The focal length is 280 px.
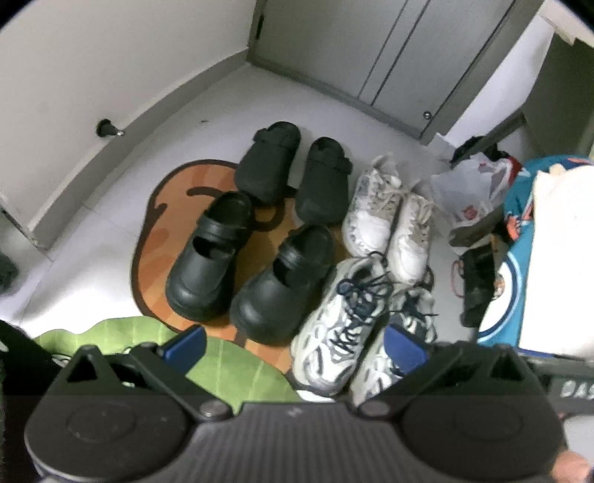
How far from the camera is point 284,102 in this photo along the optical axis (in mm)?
786

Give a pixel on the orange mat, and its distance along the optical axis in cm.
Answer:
(155,237), 50.4 cm

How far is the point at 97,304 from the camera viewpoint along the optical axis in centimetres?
42.3

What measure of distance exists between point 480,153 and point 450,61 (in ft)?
1.033

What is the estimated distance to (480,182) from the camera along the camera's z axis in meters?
0.594

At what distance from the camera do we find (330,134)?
76.1cm

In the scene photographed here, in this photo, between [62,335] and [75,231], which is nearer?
[62,335]

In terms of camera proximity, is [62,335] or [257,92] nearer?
[62,335]

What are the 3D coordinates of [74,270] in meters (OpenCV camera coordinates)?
(-0.451, 0.018, 0.433)

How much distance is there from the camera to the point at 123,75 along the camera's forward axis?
41.5 centimetres

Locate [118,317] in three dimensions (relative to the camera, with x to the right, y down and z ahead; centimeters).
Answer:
(-32.3, 10.1, 42.7)

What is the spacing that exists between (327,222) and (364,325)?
24.3 centimetres

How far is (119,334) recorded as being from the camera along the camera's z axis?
1.352 ft

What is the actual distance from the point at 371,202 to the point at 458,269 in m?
0.338

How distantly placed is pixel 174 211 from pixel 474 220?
0.775 m

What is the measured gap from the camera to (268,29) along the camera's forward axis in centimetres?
72.2

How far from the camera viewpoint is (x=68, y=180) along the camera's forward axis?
0.421 meters

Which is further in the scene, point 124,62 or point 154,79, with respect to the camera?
point 154,79
